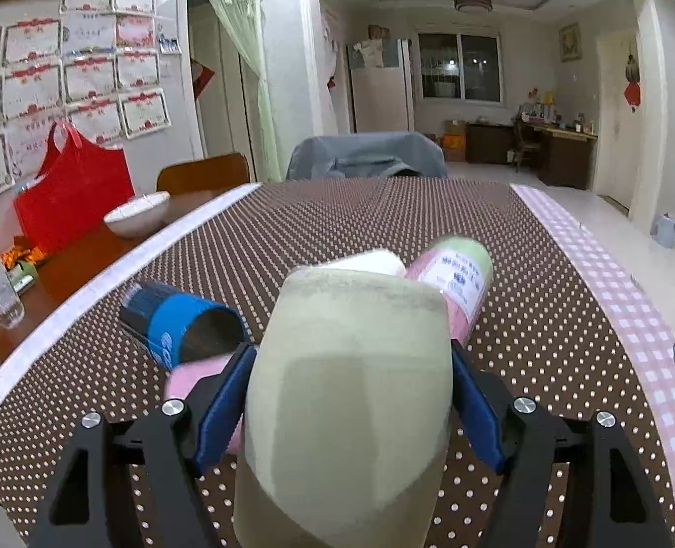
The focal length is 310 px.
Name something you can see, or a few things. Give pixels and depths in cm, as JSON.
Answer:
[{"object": "dotted tablecloth", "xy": [546, 356], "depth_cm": 19.2}, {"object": "pale green cup", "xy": [347, 416], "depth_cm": 8.2}]

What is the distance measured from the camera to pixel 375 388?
0.283ft

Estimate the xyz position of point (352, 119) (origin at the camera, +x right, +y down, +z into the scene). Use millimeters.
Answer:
(176, -1865, 3393)

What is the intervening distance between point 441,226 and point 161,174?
106.4cm

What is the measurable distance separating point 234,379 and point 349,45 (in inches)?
156.14

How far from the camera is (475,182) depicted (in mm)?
603

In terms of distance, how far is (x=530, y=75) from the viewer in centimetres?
326.7

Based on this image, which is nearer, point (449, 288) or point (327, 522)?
point (327, 522)

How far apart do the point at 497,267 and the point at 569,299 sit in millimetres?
92

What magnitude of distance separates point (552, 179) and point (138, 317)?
401.6cm

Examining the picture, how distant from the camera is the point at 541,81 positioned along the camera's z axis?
322.7cm

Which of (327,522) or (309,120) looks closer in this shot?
(327,522)

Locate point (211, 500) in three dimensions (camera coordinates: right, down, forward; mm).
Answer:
(-73, 129, 130)

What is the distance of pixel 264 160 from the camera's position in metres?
2.264

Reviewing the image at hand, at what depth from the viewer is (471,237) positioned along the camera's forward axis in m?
0.376

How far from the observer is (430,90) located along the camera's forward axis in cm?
396.2

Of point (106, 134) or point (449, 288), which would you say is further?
point (106, 134)

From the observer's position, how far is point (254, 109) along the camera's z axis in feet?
6.750
